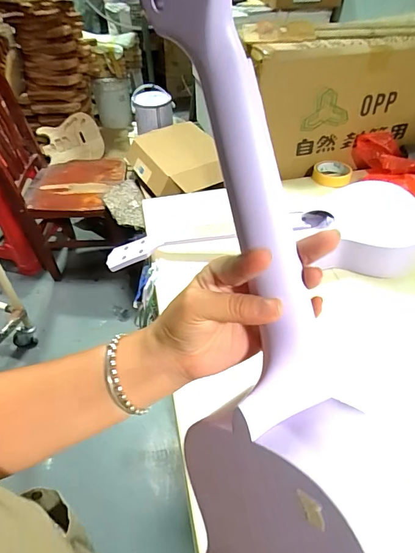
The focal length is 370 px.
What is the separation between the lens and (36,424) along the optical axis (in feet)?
0.901

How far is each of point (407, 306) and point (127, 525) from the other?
93.6 centimetres

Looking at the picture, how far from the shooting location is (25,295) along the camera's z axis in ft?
5.554

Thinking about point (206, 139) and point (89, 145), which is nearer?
point (206, 139)

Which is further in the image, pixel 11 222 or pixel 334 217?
pixel 11 222

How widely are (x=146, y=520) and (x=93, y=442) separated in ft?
0.968

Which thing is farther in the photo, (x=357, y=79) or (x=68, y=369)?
(x=357, y=79)

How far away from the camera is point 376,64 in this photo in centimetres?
76.1

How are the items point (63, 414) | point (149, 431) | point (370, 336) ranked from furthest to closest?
point (149, 431)
point (370, 336)
point (63, 414)

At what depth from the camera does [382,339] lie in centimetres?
62.8

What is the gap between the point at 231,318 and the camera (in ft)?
0.769

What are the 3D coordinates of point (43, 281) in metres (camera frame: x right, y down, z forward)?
(-0.758, 0.024, 1.735)

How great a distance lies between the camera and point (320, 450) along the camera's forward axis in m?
0.207

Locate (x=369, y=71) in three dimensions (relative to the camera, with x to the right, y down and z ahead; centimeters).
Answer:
(33.3, -42.1, 77.0)

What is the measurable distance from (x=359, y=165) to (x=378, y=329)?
0.488 metres

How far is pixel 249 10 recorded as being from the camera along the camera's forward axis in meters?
1.215

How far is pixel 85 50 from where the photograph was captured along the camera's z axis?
2.459 metres

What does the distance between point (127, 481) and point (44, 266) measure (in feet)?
3.525

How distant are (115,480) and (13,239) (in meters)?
1.132

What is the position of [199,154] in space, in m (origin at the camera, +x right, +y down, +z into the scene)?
(-0.034, -0.499, 1.527)

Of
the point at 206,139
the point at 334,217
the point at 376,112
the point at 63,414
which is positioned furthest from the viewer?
the point at 206,139

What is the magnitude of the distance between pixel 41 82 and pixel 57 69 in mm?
137

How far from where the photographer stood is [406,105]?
85.9cm
